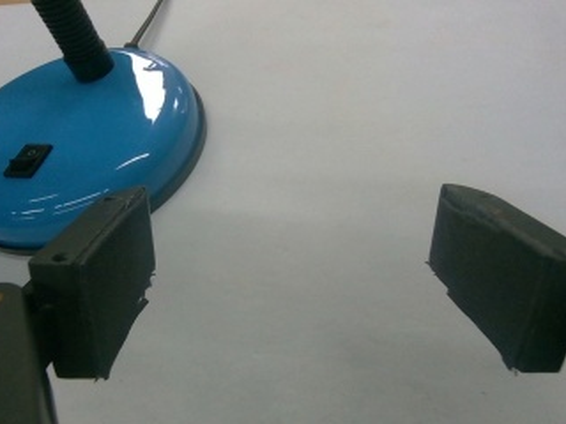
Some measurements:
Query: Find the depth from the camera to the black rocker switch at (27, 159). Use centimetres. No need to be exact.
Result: 17 cm
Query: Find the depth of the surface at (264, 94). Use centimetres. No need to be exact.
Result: 23 cm
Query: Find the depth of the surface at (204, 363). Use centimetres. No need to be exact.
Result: 14 cm
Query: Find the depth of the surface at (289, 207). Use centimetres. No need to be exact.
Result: 18 cm
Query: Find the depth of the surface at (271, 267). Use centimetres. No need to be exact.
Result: 16 cm
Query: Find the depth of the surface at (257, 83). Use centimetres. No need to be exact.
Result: 24 cm
